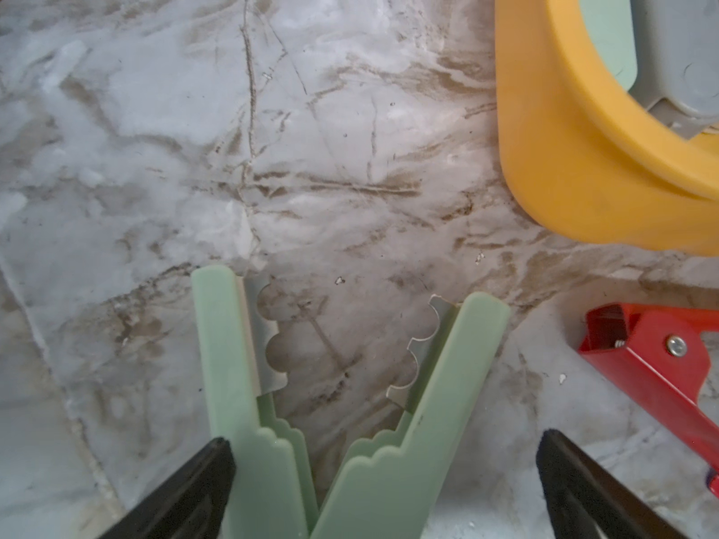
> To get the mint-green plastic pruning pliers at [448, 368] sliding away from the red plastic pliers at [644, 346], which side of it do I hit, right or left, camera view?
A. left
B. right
B
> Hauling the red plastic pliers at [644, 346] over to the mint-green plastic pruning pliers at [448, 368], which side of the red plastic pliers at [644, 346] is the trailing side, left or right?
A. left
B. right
B
